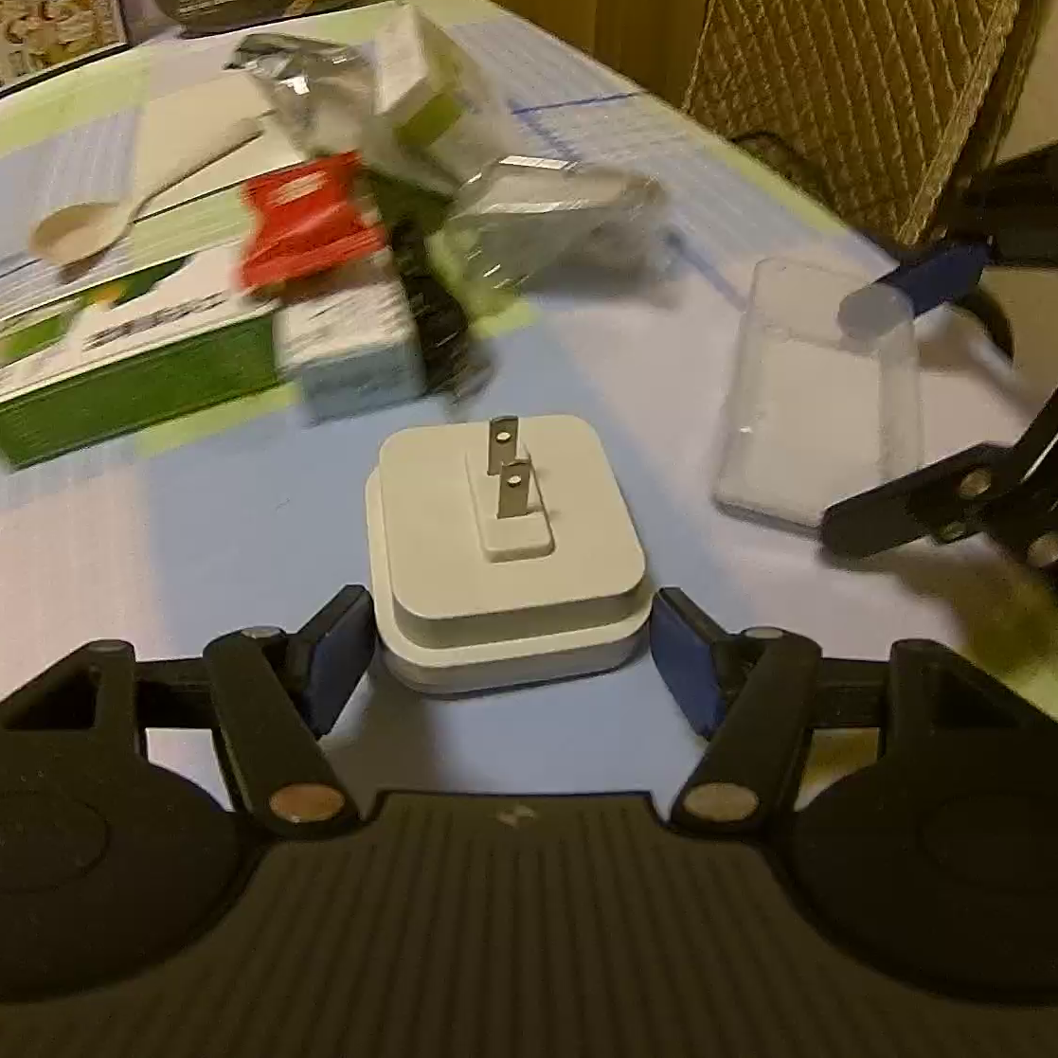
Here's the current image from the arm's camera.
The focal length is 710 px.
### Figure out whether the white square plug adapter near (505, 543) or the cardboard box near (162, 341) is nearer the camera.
the white square plug adapter

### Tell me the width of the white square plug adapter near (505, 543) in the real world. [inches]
2.2 in

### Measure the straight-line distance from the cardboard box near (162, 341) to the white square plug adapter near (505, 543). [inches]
5.3 in

